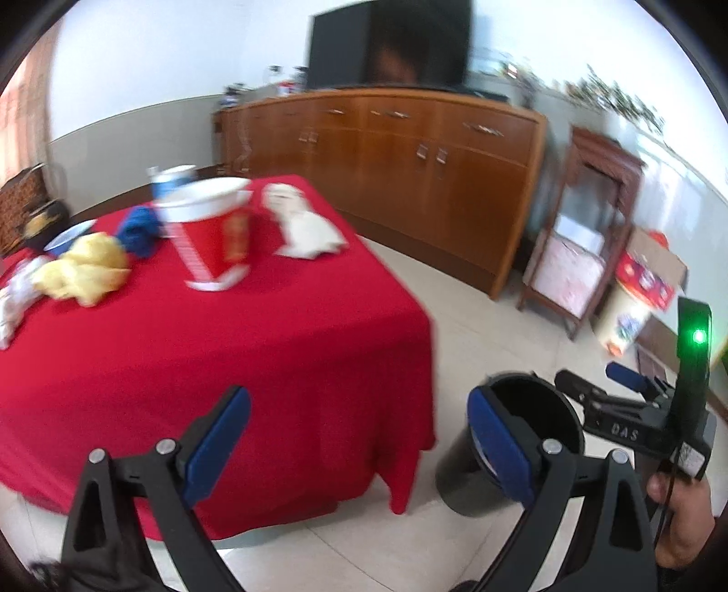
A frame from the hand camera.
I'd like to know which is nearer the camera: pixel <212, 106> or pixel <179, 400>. pixel <179, 400>
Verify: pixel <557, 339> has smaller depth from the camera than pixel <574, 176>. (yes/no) no
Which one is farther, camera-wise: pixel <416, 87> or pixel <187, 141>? pixel <187, 141>
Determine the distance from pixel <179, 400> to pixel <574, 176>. roughly 1.11 metres
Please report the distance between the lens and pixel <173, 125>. roughly 1.72 metres
